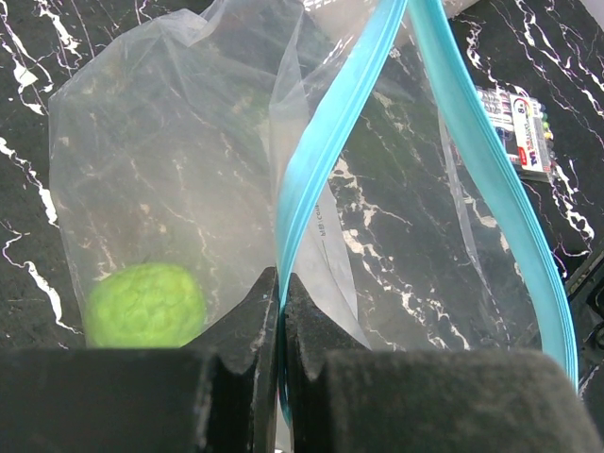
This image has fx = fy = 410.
depth reading for the surface at x=476, y=69: 485 millimetres
the surface at x=8, y=183 z-depth: 293 millimetres
d(the surface at x=454, y=182, the surface at x=8, y=183): 403 millimetres
measured depth of the surface at x=370, y=300: 366 millimetres
